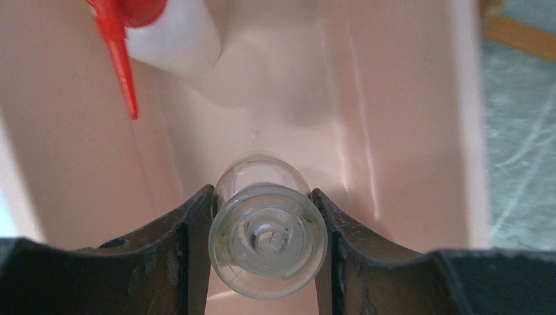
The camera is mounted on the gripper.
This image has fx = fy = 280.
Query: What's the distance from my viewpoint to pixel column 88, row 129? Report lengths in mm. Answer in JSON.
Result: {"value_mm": 161}
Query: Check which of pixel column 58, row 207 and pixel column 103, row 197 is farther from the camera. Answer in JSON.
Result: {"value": "pixel column 103, row 197"}
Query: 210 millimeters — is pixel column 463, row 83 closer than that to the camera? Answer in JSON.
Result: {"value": true}
